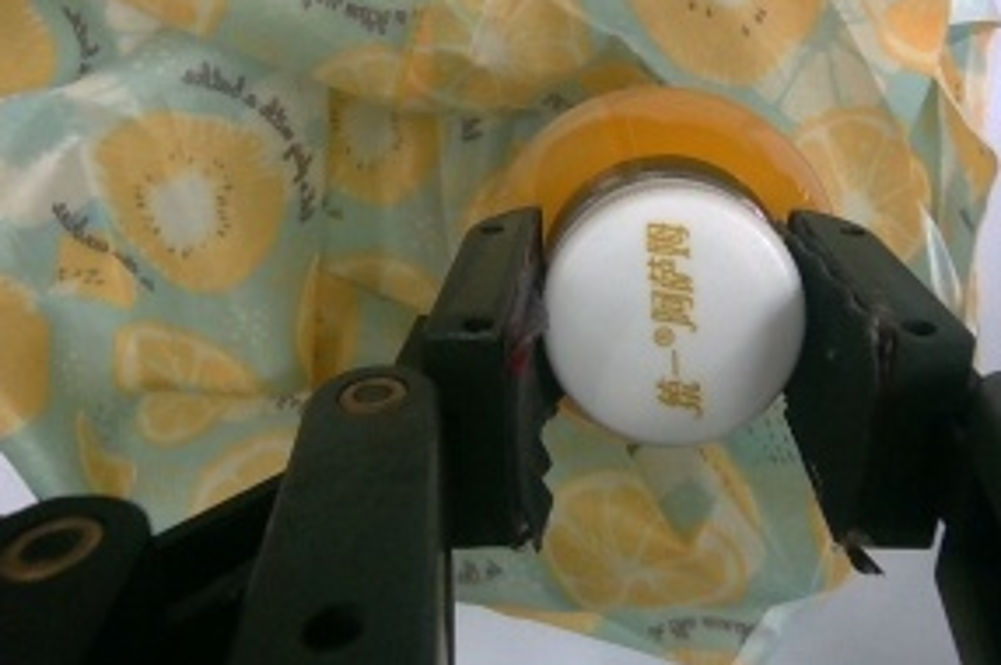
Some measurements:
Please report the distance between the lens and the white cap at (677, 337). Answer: roughly 9.2 centimeters
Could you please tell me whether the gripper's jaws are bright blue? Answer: No, they are black.
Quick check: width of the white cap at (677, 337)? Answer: roughly 3.1 centimeters
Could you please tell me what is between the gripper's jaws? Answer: A container with a round white lid
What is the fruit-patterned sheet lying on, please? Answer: A plain white surface
